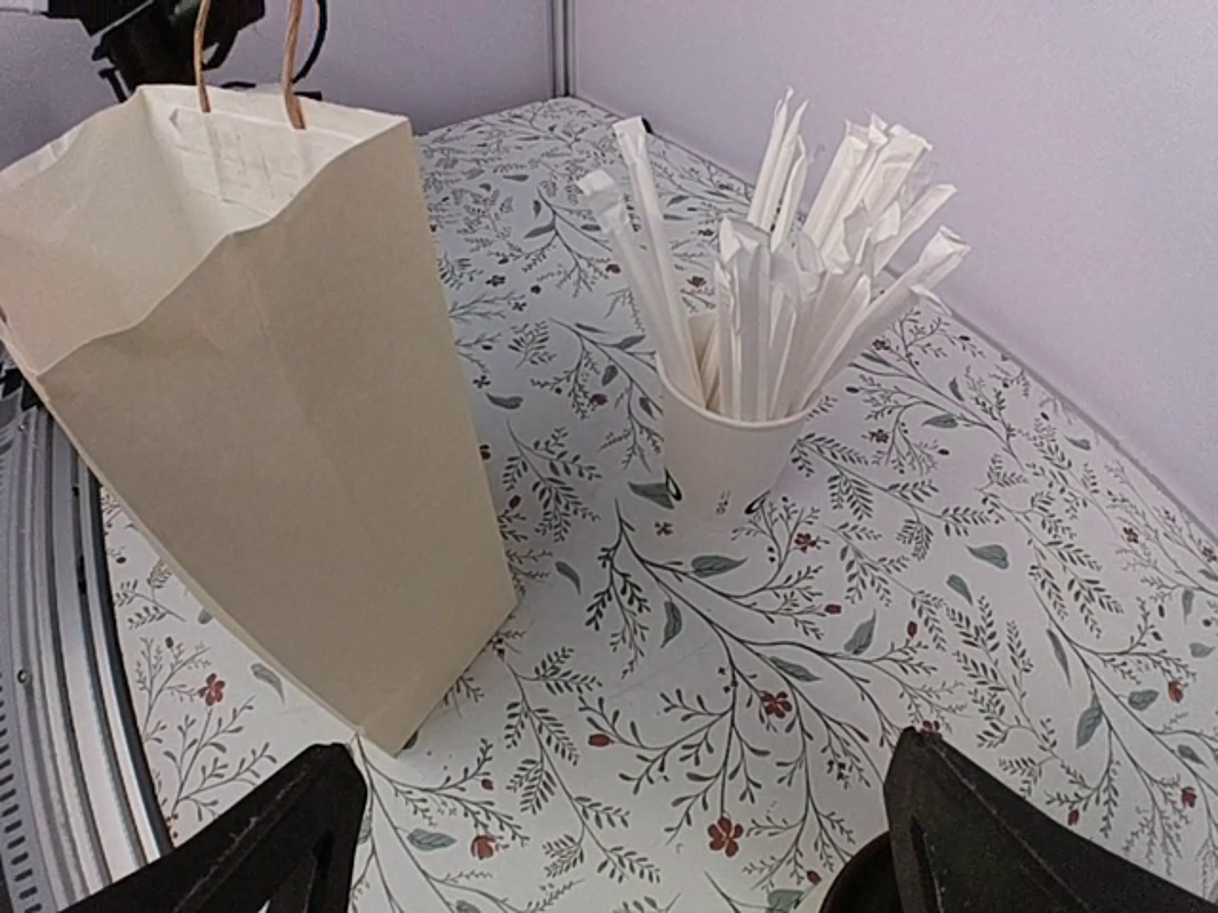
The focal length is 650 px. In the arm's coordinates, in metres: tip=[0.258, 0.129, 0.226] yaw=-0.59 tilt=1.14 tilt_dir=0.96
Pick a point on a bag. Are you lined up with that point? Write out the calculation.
Bag: pixel (225, 314)
Where the gripper would land if lowered straight down: (607, 868)
Offset right in the picture ≈ -0.086 m
Offset up in the picture ≈ 0.083 m
Picture right, in the arm's axes = (cos(yaw), sin(yaw)) = (cos(-0.59), sin(-0.59)) = (0.831, -0.556)
Picture up, in the arm's axes = (-sin(yaw), cos(yaw)) = (0.556, 0.831)
Move = offset right × picture right + offset up × picture up = -0.086 × (0.831, -0.556) + 0.083 × (0.556, 0.831) = (-0.025, 0.117) m
Goal = tip + move = (0.258, 0.129) + (-0.025, 0.117) = (0.233, 0.246) m
Length of the move = √((-0.025)² + 0.117²) = 0.120 m
Lined up (within 0.02 m)? 0.120 ≥ 0.02, so no
